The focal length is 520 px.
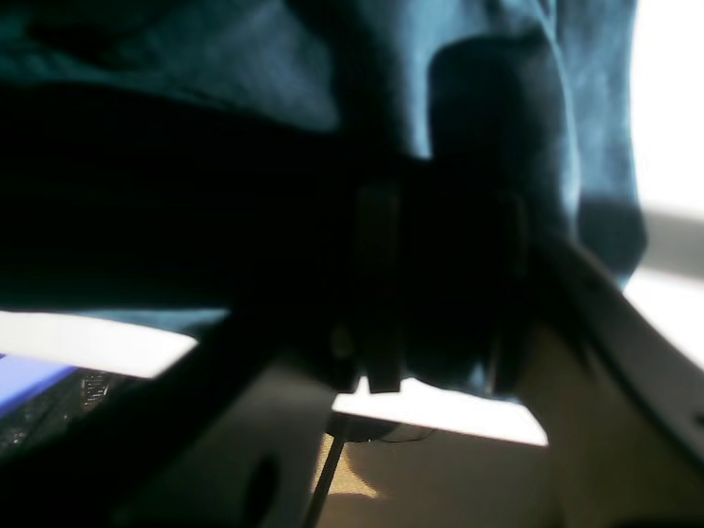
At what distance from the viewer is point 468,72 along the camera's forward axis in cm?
10.1

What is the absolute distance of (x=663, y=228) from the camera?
117 mm

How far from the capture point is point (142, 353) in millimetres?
166

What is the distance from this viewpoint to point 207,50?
0.397 feet

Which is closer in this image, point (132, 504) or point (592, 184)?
point (132, 504)

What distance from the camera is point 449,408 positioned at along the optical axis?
152mm

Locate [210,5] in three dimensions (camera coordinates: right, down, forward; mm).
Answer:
(-30, -57, 118)

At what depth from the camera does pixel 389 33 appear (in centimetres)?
10.5

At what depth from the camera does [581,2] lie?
0.094 m

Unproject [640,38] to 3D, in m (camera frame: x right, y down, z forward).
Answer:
(0.064, -0.050, 0.105)

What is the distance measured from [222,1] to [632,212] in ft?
0.346

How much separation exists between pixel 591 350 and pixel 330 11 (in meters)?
0.090

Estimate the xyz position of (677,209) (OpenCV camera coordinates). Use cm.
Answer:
(7.9, -1.3, 11.5)

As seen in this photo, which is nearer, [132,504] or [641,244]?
[132,504]

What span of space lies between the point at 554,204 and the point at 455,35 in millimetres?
40

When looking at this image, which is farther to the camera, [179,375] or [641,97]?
[641,97]

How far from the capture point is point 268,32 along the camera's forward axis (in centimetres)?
11.9

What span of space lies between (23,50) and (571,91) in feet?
0.406

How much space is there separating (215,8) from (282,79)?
0.022m

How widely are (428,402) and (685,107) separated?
10.3 cm

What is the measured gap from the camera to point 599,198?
0.112 m
